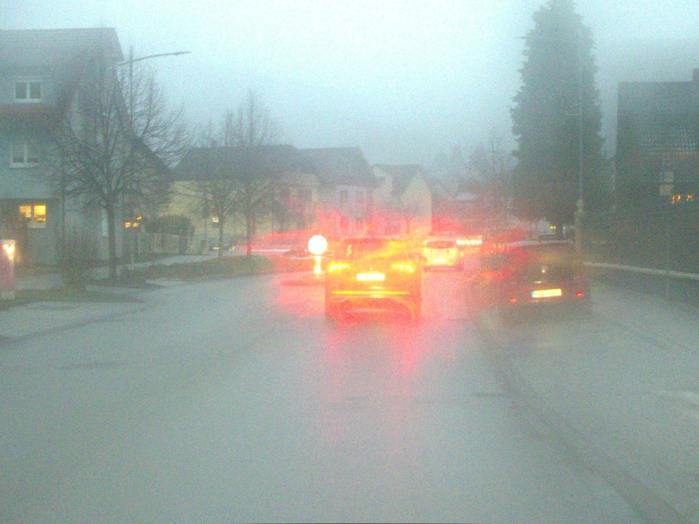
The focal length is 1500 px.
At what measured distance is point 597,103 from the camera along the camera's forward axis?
59712 mm

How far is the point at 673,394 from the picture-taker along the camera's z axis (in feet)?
48.9

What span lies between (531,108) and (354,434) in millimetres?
49278

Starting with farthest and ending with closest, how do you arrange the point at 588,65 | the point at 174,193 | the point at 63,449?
1. the point at 588,65
2. the point at 174,193
3. the point at 63,449

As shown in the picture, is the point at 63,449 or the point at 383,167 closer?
the point at 63,449

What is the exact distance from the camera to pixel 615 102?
59907 mm

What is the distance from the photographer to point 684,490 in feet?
29.8

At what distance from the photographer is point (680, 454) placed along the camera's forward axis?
34.6 ft

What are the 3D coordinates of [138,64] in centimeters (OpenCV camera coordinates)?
(-677, -630, 4798)

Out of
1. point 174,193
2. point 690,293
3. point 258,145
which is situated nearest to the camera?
point 690,293

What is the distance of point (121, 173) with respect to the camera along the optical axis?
160ft

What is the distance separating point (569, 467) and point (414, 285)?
17106mm

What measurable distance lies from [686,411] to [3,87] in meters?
56.0

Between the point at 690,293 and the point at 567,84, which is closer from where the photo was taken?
the point at 690,293

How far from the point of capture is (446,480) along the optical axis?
32.0ft

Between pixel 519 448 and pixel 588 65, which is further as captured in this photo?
pixel 588 65

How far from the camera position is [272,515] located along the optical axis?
8458 mm

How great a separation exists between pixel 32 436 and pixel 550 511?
15.5 feet

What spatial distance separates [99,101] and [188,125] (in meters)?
3.05

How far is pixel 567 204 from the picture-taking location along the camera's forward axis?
2321 inches

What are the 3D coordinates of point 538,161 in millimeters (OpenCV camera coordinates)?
(7567, -4018, 59999)

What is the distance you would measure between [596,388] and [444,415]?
300 cm

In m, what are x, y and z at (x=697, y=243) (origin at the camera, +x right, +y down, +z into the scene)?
(7.34, -0.38, 31.61)
